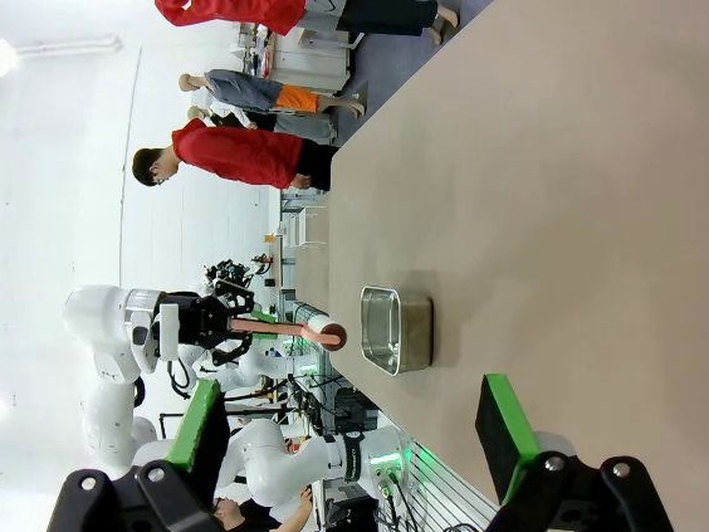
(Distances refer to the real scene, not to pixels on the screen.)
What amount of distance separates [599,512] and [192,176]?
4.763m

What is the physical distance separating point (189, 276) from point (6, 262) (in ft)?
6.525

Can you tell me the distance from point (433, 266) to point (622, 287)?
13.65 inches

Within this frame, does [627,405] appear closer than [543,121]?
Yes

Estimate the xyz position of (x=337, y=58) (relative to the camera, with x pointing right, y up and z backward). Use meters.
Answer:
(-0.157, 1.879, -3.858)

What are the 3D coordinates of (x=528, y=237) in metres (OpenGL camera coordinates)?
(0.174, 0.029, -0.436)

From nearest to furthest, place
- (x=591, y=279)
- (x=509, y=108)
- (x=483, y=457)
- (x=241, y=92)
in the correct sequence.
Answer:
(x=591, y=279), (x=509, y=108), (x=483, y=457), (x=241, y=92)

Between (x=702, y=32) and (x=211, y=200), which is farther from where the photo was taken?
(x=211, y=200)

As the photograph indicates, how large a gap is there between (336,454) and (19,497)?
15.846 ft

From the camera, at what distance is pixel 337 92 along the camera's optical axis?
417.8 centimetres

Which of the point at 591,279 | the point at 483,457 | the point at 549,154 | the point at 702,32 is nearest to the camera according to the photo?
the point at 702,32

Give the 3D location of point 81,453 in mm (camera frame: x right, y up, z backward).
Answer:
(-2842, -1938, -3870)

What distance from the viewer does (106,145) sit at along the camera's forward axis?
4.073 metres

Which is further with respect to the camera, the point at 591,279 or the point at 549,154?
the point at 549,154

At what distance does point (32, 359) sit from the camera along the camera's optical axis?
373.5cm

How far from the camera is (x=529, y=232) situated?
0.433 meters

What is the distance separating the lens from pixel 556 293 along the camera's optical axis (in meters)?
0.394

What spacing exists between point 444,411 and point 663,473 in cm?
36.6

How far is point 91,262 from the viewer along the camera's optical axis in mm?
4016

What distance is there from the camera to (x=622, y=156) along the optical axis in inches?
12.26

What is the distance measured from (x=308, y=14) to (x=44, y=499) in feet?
16.913

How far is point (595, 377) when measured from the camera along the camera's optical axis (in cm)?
33.9

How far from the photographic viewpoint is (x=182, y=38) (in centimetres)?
435.0
